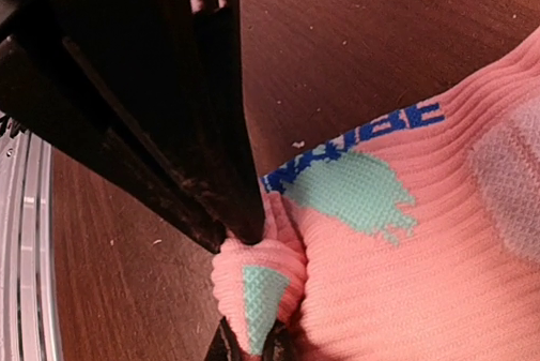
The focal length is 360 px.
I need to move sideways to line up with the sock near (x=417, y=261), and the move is 4 cm to the right.
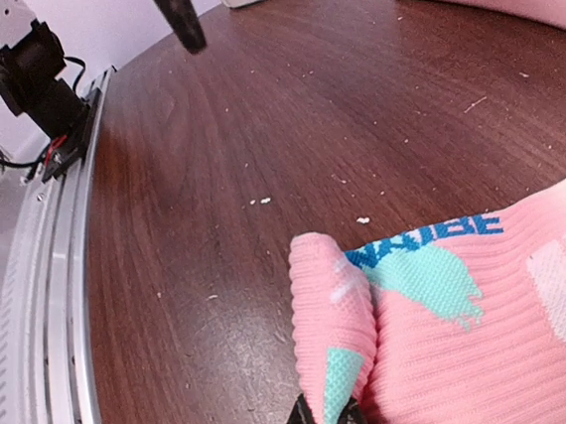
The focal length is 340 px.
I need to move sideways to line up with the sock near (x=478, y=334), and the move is 4 cm to the right.
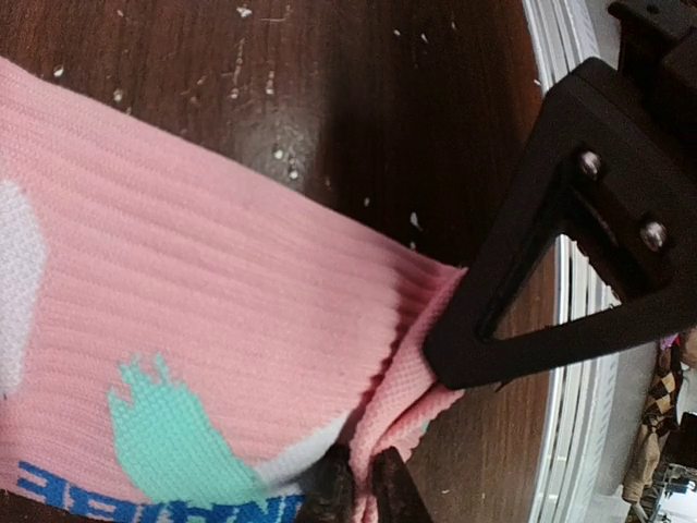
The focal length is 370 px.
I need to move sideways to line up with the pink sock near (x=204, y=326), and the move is 3 cm to the left.
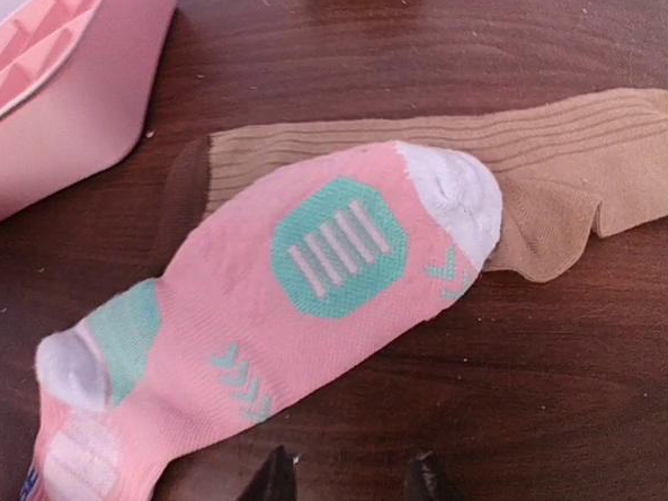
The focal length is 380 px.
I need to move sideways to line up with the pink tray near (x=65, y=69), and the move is 14 cm to the left.
